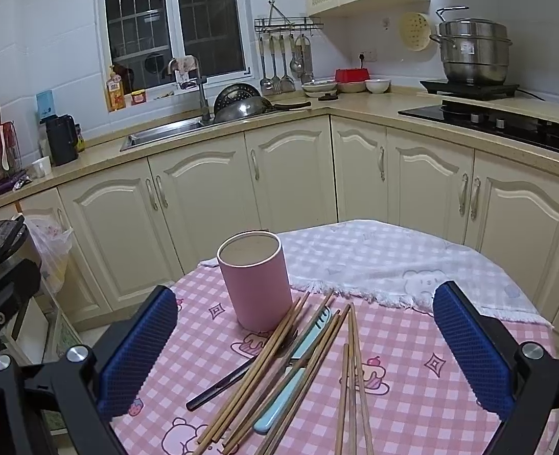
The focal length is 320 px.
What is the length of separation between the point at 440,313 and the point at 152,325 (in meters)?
0.10

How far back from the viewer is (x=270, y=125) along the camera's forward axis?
4.436 ft

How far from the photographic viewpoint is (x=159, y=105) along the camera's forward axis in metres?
1.64

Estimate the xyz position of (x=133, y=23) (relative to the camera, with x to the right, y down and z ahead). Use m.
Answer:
(-0.892, -1.147, 1.416)

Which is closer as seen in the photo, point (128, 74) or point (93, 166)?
point (93, 166)

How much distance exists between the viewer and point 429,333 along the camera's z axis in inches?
13.61

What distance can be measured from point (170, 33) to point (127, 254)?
1.27 meters

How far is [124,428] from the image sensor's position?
10.86 inches

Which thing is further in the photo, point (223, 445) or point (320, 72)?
point (320, 72)

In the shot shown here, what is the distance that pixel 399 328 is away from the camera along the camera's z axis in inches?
14.43

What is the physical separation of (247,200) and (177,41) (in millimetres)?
1074

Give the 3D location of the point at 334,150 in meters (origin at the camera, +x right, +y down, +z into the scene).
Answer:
(0.269, -0.379, 1.506)

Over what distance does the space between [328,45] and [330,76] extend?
0.22 m

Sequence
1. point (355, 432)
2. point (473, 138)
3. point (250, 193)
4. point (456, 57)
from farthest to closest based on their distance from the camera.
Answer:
point (250, 193), point (456, 57), point (473, 138), point (355, 432)

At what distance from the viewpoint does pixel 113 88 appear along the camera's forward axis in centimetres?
148.5

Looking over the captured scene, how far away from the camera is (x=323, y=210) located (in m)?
1.66

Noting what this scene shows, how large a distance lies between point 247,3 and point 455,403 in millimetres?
2050

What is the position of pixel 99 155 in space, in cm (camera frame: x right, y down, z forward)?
(-83.2, -30.6, 125.1)

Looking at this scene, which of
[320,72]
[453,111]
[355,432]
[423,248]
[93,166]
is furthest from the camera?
[320,72]

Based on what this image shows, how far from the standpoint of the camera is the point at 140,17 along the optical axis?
1.42 m

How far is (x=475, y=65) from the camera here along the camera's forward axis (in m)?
0.84

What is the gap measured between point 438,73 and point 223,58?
50.06 inches

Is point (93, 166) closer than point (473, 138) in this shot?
No
